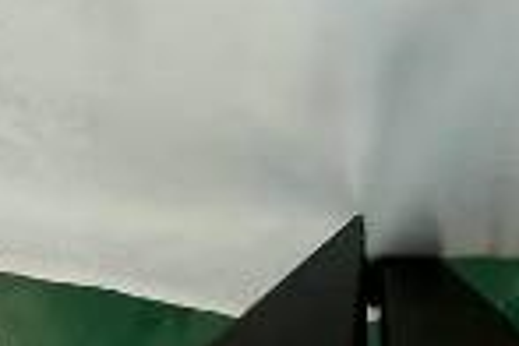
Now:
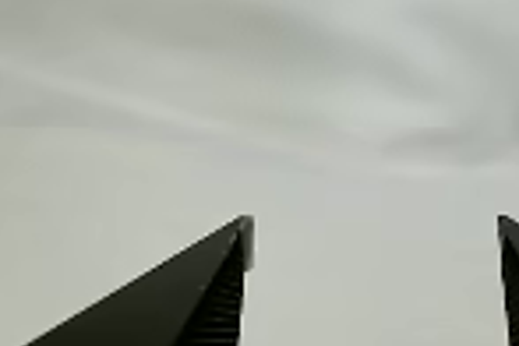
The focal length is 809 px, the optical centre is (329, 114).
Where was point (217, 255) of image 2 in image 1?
on the gripper
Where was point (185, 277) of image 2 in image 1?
on the gripper
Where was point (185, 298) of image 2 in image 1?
on the gripper
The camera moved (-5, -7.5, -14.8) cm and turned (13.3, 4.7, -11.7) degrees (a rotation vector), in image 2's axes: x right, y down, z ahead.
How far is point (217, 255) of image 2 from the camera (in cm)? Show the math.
Same point in image 1: it moves with the camera, so can't triangulate
Estimated depth ≈ 14.5 cm
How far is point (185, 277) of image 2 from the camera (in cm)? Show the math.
Same point in image 1: it moves with the camera, so can't triangulate
Estimated depth ≈ 13.5 cm
